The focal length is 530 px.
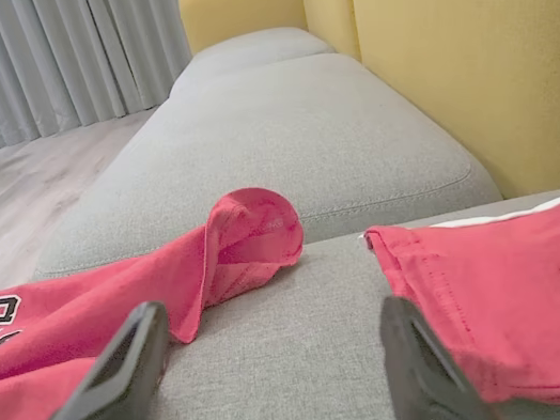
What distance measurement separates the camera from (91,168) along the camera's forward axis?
244.9 cm

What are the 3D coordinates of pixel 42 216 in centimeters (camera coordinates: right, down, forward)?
(-87.7, 2.4, 192.6)

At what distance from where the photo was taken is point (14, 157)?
10.415 ft

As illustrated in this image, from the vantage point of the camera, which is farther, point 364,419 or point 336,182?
point 336,182

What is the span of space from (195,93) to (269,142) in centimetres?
62.2

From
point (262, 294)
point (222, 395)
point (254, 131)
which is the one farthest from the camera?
point (254, 131)

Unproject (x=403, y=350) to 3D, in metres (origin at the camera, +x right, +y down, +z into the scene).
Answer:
(0.022, 0.024, 0.090)

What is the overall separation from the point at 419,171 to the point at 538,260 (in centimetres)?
35.2

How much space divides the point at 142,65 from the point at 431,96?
2979 millimetres

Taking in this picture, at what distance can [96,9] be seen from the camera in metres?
3.411

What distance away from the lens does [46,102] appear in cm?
357.1

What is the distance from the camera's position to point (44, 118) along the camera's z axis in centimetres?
360.1

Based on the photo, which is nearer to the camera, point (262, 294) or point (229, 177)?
point (262, 294)

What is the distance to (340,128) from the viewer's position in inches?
28.77

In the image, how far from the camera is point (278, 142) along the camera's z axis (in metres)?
0.708

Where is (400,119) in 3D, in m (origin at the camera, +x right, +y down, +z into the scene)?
(0.163, -0.122, 0.739)

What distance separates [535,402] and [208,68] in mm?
1707

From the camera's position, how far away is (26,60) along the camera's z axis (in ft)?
11.407

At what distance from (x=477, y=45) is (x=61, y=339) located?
23.78 inches

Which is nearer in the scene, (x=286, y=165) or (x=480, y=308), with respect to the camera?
(x=480, y=308)

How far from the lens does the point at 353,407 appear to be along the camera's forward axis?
222 mm

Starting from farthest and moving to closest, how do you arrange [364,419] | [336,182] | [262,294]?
[336,182] → [262,294] → [364,419]

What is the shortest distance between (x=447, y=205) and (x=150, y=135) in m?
0.621
